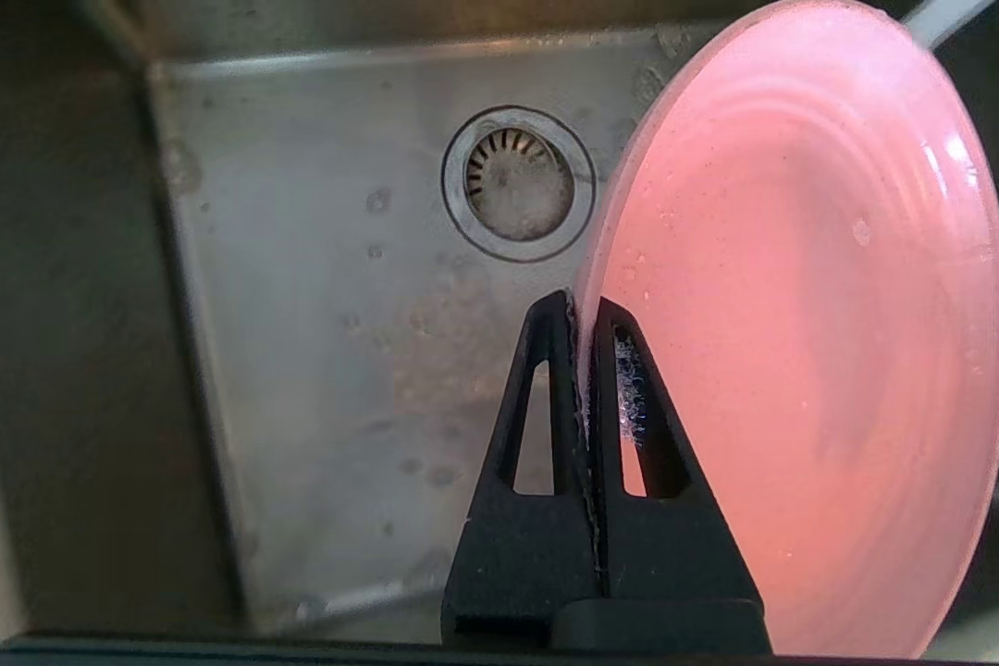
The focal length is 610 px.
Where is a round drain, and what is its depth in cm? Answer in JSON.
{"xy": [518, 169], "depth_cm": 42.8}
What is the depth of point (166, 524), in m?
0.280
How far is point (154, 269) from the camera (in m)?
0.318
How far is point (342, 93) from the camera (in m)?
0.398
